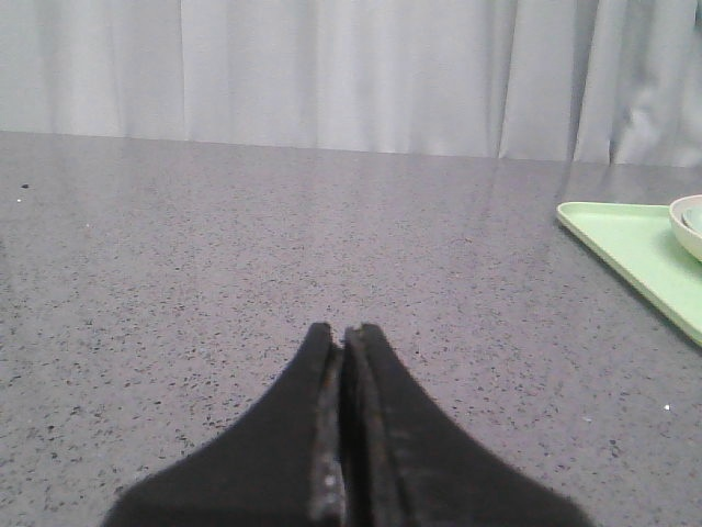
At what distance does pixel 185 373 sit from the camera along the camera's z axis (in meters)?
0.266

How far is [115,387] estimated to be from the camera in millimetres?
254

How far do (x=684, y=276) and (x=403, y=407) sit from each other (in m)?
0.403

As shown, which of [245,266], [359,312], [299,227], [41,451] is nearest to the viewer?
[41,451]

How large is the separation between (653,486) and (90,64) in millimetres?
759

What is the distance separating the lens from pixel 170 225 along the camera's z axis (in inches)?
17.74

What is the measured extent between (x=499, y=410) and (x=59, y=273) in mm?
288

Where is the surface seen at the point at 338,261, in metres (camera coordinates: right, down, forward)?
(-0.010, 0.017, 0.400)

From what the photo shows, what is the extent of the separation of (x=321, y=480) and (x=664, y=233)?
1.701 feet

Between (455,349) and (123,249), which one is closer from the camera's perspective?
(455,349)

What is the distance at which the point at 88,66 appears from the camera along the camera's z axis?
718mm

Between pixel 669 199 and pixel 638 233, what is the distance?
162 millimetres

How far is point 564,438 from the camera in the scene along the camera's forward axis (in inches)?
9.39

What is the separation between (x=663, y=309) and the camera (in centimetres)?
34.6

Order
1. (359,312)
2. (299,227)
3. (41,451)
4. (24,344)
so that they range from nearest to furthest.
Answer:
1. (41,451)
2. (24,344)
3. (359,312)
4. (299,227)

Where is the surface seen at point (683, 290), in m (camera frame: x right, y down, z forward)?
(0.234, 0.036, 0.383)

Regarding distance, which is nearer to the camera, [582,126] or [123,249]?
[123,249]

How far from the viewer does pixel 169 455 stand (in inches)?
8.54

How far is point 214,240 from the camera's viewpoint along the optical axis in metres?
0.425

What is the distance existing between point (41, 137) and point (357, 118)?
1.401 feet

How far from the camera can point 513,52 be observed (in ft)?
2.303

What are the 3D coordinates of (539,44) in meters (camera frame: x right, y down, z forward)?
(0.241, -0.251, 0.698)

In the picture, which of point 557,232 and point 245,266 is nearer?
point 245,266
